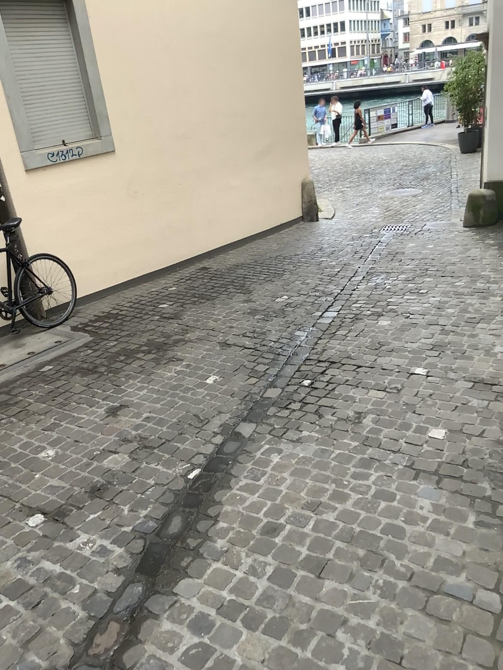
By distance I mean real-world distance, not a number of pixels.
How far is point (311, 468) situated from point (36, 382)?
2.26 m

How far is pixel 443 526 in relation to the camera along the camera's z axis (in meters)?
2.22

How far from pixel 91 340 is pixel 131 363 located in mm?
728

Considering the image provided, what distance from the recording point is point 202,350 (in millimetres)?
4328

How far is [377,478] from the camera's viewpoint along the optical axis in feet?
8.40

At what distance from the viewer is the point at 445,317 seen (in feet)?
14.6

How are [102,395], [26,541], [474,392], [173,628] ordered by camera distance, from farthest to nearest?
[102,395], [474,392], [26,541], [173,628]

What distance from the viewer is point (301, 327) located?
15.1 ft

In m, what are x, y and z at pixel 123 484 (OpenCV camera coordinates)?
(-0.62, 0.77, 2.74)

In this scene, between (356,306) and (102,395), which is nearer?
(102,395)

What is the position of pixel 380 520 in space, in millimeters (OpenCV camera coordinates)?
(531, 793, 2287)

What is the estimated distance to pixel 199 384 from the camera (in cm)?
376

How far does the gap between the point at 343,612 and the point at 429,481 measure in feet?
2.73

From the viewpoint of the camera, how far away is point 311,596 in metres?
1.95

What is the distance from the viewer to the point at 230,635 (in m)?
1.83

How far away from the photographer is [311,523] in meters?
2.32

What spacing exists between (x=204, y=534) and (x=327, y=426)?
1013 mm

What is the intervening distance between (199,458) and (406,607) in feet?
4.36

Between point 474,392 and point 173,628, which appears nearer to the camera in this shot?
point 173,628

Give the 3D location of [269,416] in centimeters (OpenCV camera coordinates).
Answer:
(11, 52, 327)

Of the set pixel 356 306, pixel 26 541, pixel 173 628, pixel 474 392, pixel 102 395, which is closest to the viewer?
pixel 173 628

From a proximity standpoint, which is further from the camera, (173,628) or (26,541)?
(26,541)

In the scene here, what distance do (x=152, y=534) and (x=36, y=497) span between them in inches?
27.4
